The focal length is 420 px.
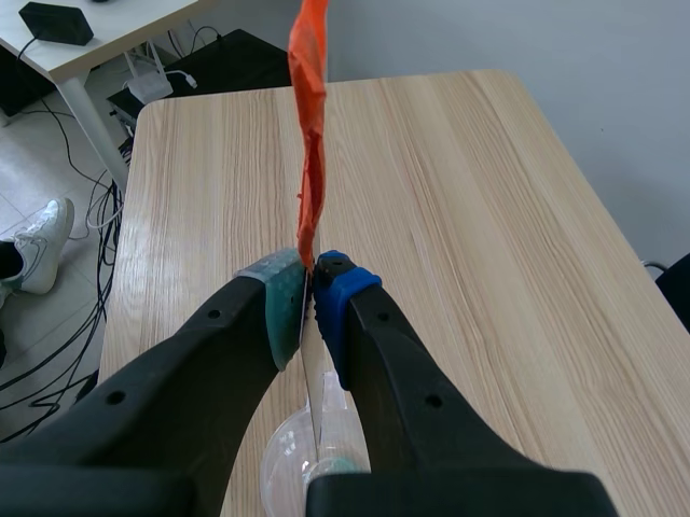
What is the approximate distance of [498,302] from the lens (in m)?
0.46

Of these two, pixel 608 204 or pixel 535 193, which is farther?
pixel 608 204

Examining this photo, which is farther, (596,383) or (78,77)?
(78,77)

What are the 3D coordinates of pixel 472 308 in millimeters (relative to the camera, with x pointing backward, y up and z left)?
(-455, -56, -130)

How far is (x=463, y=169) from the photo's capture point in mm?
571

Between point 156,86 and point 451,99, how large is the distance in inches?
33.93

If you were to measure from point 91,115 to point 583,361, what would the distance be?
932 millimetres

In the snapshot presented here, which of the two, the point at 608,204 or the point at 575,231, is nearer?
the point at 575,231

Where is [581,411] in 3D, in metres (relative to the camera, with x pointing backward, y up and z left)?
(-0.396, -0.148, -0.218)

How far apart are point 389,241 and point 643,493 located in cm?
33.5

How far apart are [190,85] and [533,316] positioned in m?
1.11

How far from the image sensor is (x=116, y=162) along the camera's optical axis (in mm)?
941

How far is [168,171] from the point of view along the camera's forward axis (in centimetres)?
55.9

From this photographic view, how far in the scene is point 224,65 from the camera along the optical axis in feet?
4.11

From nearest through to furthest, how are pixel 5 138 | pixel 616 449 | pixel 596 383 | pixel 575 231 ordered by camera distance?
pixel 616 449 → pixel 596 383 → pixel 575 231 → pixel 5 138

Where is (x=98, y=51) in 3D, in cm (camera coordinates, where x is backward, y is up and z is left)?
(-75.0, 37.0, 45.7)

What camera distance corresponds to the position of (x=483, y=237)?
508mm

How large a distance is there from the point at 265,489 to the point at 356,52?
1350mm

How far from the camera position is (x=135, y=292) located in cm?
45.9

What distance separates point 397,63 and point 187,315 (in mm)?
1067

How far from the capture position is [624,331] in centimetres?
44.3

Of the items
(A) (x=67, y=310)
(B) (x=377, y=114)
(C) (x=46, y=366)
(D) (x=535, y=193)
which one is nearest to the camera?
(D) (x=535, y=193)

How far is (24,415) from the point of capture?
1.15 metres
